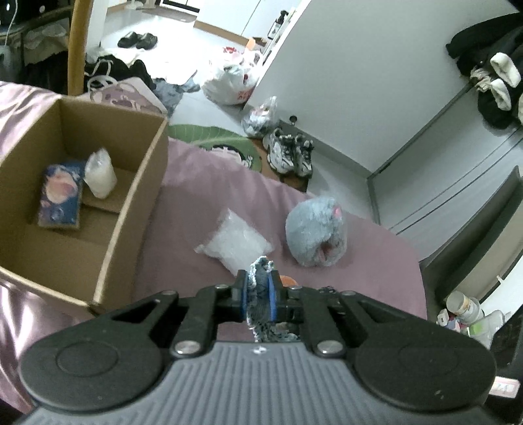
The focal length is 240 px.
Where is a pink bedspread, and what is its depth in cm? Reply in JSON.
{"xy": [209, 186], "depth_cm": 31.5}
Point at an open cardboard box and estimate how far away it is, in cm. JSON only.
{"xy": [143, 170], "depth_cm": 17.5}
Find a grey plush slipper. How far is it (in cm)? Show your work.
Position in the image: (315, 235)
Opposite edges: (285, 232), (347, 231)
Size in the image = sqrt((347 - 285)^2 + (232 - 231)^2) = 62 px
True size: about 7.9 cm
Depth = focal length * true size / size in the image = 240 * 7.9 / 62 = 30.6 cm
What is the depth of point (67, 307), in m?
0.12
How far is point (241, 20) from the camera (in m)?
1.62
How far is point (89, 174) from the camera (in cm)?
20.5
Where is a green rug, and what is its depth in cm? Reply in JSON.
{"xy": [215, 137], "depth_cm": 102.9}
